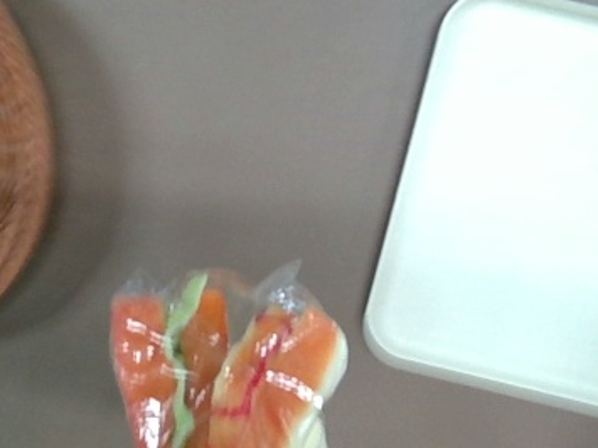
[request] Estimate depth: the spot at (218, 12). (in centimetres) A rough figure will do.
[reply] 46 centimetres
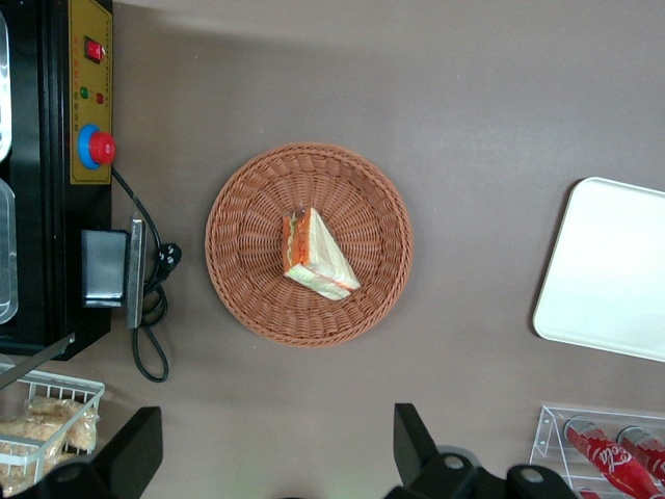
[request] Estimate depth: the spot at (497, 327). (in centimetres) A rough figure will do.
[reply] 65 centimetres
